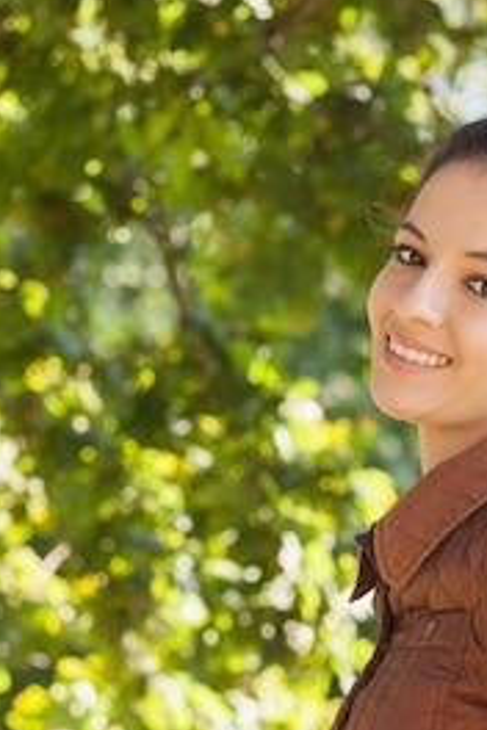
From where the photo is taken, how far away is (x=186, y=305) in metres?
13.3

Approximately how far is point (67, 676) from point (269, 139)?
9.14 ft

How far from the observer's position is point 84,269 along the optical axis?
13.1m

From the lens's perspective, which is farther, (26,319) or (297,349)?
(297,349)

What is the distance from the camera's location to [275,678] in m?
13.5

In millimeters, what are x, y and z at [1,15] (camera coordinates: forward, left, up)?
(11741, 582, 841)

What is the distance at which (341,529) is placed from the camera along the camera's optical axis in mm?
13024

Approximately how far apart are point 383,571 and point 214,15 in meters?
7.33

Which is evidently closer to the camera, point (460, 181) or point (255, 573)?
point (460, 181)

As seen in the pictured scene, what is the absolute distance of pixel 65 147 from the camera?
12.2m

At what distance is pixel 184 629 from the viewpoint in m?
13.5

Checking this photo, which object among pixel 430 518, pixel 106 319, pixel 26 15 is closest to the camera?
pixel 430 518

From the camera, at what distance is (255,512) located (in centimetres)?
1283

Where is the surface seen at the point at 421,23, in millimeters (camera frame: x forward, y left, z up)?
(12515, -458, 877)

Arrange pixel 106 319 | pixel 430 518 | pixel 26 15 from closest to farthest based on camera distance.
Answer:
pixel 430 518 → pixel 26 15 → pixel 106 319

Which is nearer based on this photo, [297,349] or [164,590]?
[164,590]

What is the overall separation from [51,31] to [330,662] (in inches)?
91.2

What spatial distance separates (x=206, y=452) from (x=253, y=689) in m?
0.79

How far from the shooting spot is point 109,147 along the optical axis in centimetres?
1247

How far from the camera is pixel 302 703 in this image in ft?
44.0

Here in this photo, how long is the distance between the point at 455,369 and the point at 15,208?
8.01 m

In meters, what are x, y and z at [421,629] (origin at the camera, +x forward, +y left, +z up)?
(4.43, -0.16, -0.24)

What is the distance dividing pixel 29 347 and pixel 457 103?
1.34 meters
